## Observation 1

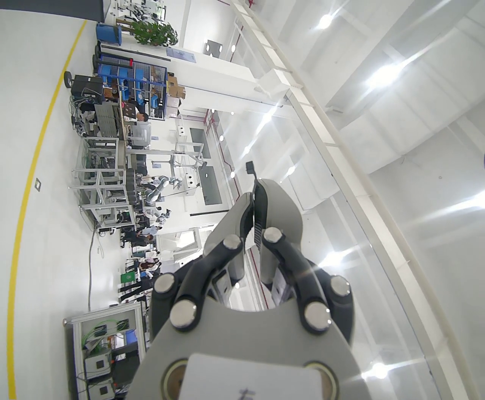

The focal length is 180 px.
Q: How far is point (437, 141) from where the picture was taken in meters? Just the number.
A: 2.59
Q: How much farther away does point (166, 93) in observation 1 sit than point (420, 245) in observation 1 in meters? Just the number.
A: 2.11
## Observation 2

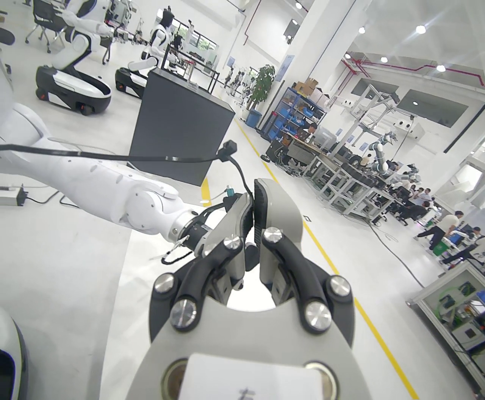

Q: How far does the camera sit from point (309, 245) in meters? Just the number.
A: 2.31
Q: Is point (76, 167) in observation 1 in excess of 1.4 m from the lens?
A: yep
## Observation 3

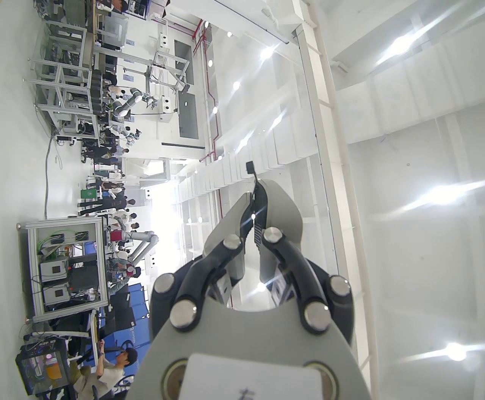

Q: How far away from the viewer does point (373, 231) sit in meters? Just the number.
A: 3.36
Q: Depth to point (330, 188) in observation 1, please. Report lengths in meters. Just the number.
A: 3.51
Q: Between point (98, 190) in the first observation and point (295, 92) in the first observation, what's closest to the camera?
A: point (98, 190) in the first observation
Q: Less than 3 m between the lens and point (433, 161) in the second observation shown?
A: nope
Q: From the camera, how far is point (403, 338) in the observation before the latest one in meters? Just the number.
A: 1.75
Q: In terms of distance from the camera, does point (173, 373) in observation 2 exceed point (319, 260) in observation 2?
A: nope
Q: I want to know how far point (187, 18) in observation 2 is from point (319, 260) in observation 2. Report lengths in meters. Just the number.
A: 7.80
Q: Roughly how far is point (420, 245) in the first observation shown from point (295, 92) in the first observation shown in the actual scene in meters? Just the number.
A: 3.73
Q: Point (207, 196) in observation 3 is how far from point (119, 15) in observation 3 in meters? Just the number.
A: 4.71
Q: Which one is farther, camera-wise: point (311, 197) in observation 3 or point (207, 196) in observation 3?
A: point (207, 196) in observation 3
